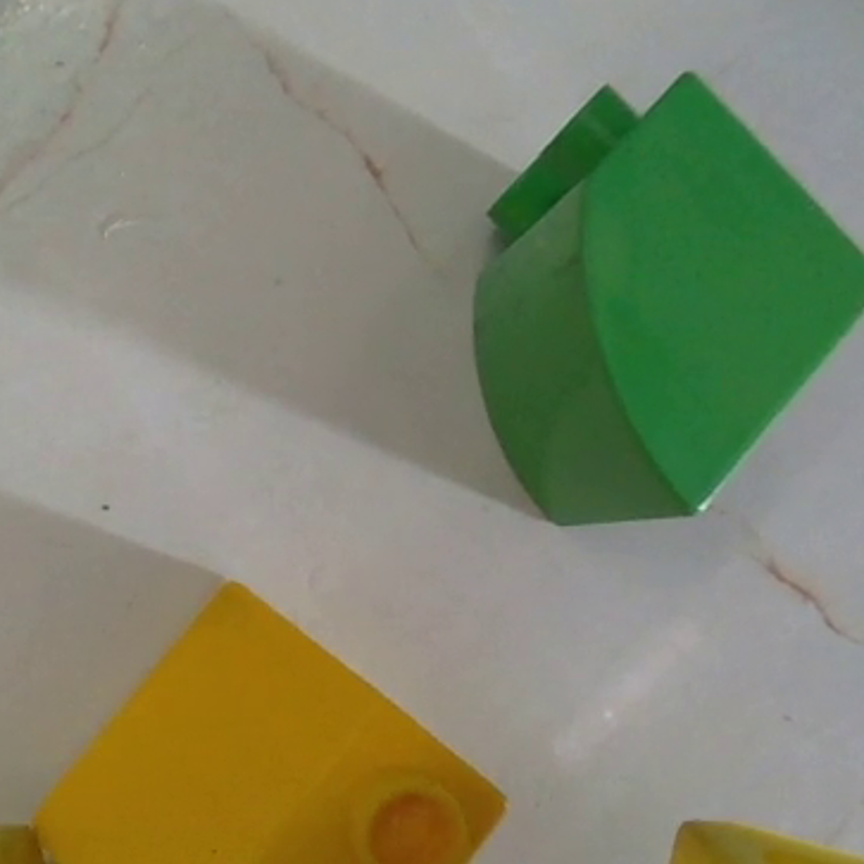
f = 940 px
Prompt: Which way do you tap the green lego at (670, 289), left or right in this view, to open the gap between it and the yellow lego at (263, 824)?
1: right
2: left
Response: 1

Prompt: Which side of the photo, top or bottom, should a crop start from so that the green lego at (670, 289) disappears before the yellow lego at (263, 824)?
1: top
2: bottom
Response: 1

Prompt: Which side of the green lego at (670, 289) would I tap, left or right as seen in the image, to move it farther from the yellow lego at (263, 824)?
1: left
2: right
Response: 1

